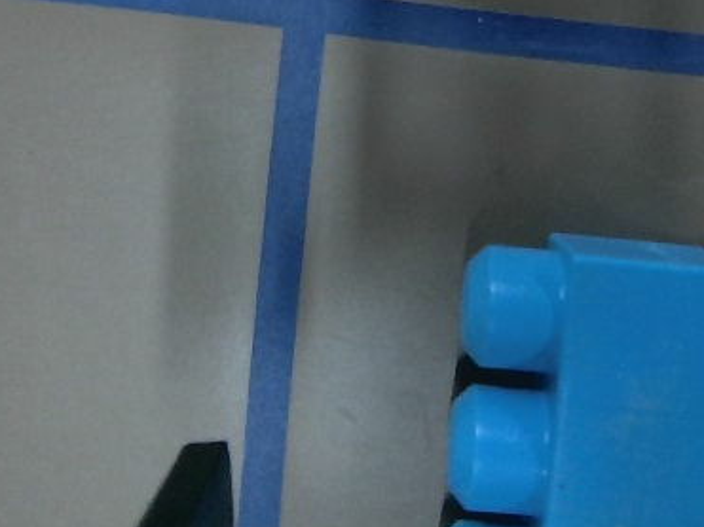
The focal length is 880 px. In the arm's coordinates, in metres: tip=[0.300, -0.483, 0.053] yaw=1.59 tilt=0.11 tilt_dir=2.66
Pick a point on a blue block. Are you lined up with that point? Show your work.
Blue block: pixel (611, 457)
Spot straight below the gripper: (489, 405)
Gap right in the image ≈ 0.025 m
Gap up in the image ≈ -0.008 m
Image right, in the arm's axes = (cos(yaw), sin(yaw)) = (cos(1.59), sin(1.59)) = (-0.019, 1.000)
Image up, in the arm's axes = (-sin(yaw), cos(yaw)) = (-1.000, -0.019)
Move = gap right × image right + gap up × image up = 0.025 × (-0.019, 1.000) + (-0.008) × (-1.000, -0.019) = (0.008, 0.025) m
Target = tip + move = (0.300, -0.483) + (0.008, 0.025) = (0.308, -0.458) m
Length of the move = √(0.008² + 0.025²) = 0.026 m
Lined up (within 0.02 m)? 0.026 ≥ 0.02, so no
